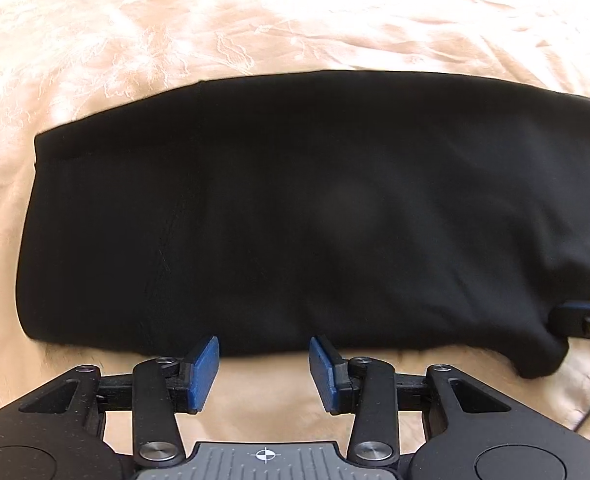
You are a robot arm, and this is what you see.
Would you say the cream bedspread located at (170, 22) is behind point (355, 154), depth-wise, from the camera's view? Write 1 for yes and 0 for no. 1
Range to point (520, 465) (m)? 0.047 metres
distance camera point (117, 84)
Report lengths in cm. 20.2 centimetres
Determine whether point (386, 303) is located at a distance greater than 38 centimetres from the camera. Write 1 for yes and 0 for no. 0
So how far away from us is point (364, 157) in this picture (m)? 0.186 metres
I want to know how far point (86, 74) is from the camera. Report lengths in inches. 8.1 inches
